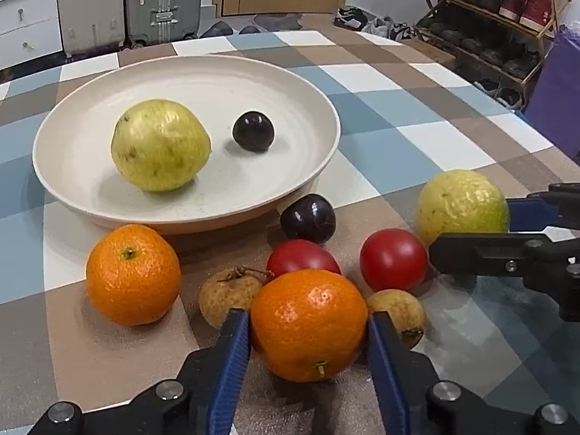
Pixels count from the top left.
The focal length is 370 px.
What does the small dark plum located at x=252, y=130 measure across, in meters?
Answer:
0.026m
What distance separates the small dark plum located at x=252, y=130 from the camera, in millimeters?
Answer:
220mm
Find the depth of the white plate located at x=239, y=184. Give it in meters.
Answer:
0.210m
